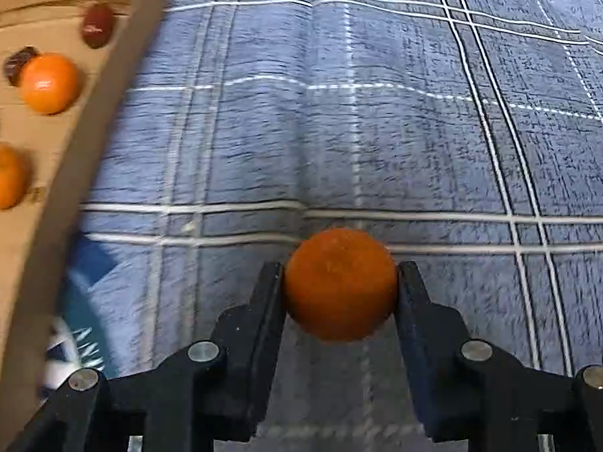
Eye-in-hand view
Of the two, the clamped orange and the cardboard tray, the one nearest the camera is the clamped orange.
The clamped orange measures 0.03m across.
